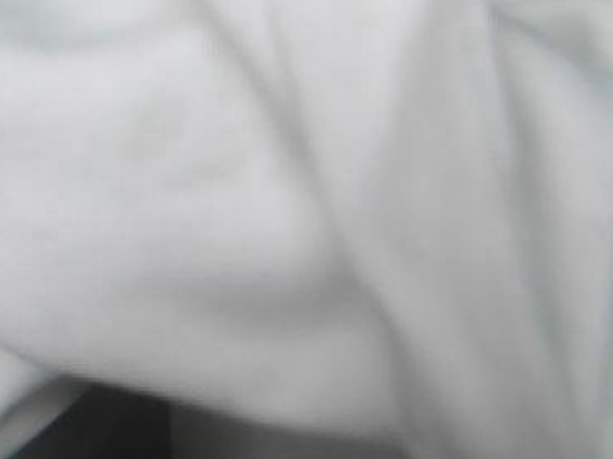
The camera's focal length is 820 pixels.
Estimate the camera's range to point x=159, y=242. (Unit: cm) 10.3 centimetres
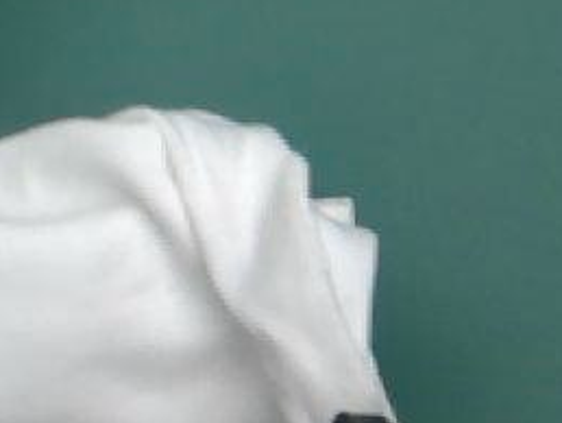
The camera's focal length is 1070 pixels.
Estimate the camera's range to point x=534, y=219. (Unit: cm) 21.8 centimetres
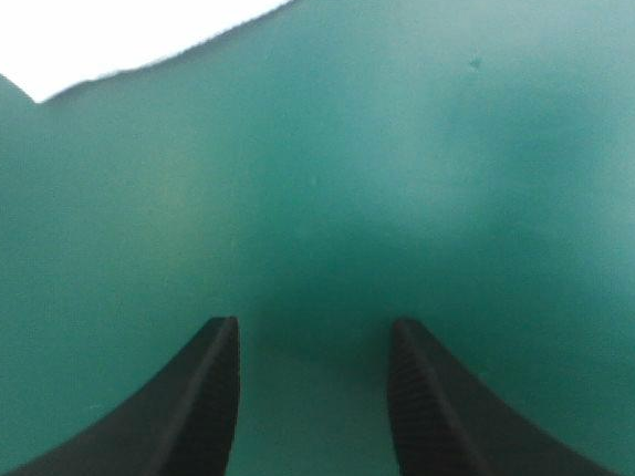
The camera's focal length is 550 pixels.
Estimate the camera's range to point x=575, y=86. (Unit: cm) 10.2 centimetres
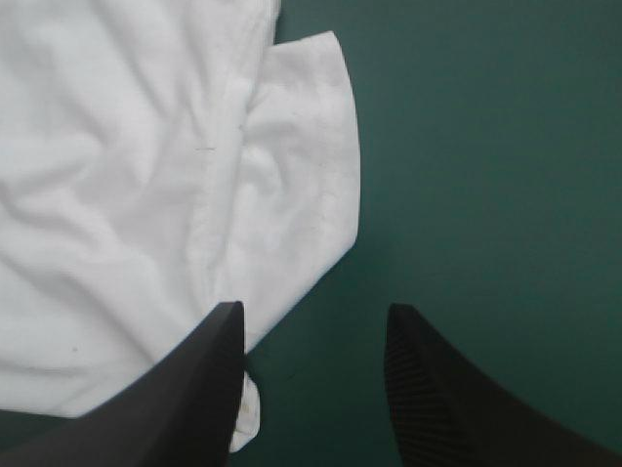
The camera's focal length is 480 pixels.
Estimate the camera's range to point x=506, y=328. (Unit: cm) 29.1 centimetres
